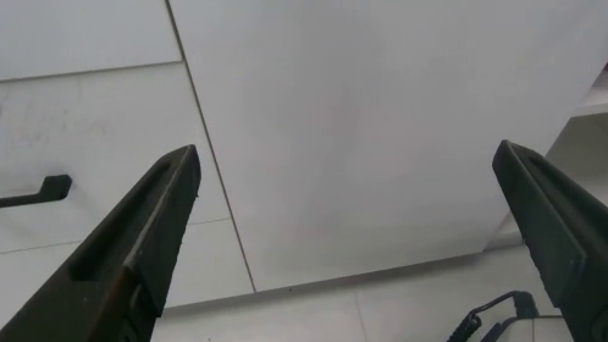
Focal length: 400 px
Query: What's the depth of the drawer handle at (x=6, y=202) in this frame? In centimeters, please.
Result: 36.9 centimeters.
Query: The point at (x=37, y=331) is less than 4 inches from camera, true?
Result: Yes.
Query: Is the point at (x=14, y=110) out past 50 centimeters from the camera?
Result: No.
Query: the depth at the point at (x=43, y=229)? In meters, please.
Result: 0.441 meters.
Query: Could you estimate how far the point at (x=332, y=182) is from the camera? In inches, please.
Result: 18.3 inches.
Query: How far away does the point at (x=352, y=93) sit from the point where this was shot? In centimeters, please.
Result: 36.5 centimeters.
